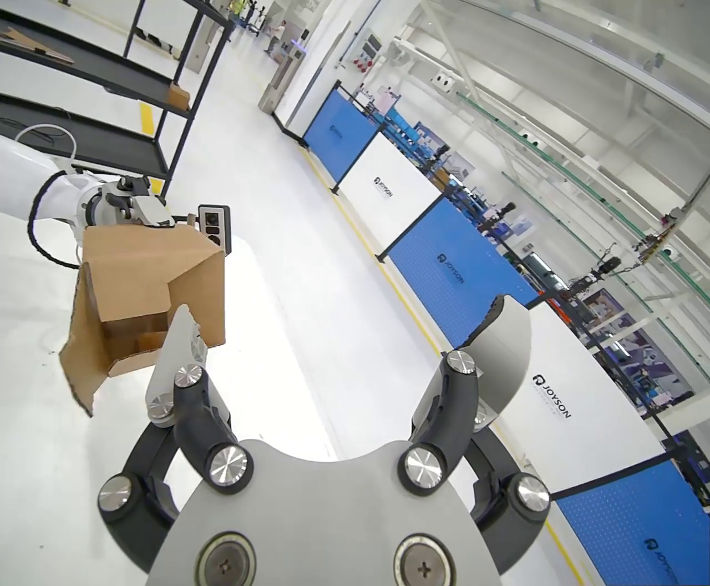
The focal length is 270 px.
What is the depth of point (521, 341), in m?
0.09
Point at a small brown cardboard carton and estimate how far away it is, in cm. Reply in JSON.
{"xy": [136, 273], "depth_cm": 16.0}
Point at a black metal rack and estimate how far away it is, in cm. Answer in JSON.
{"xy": [107, 145], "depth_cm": 128.8}
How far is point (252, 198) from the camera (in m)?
2.27
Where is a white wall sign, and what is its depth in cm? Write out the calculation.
Pixel: (388, 192)
Edges: (358, 215), (410, 162)
Span in the image = √((410 - 358)² + (215 - 162)²) = 74 px
Real span ≈ 82.6 cm
Distance from the camera = focal length · real span / span in the image = 270 · 82.6 / 74 = 301.4 cm
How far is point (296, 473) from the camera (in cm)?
6.1
